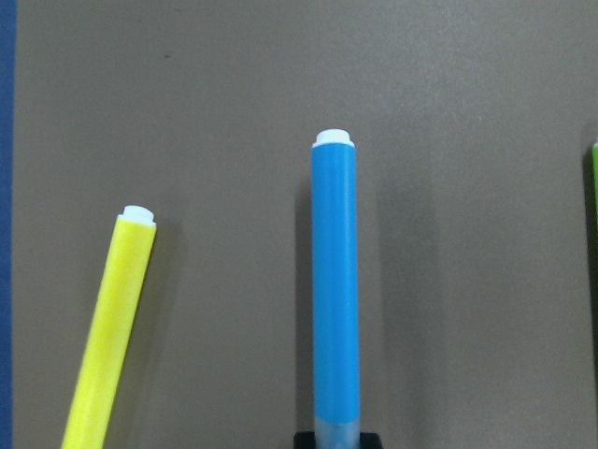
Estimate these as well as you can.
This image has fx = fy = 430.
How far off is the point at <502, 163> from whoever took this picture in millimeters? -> 169 millimeters
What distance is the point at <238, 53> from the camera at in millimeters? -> 178 millimeters
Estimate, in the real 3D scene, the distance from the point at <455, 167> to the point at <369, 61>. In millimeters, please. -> 55 millimeters
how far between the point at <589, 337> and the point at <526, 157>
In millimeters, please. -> 72 millimeters
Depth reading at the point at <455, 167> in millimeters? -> 170 millimeters
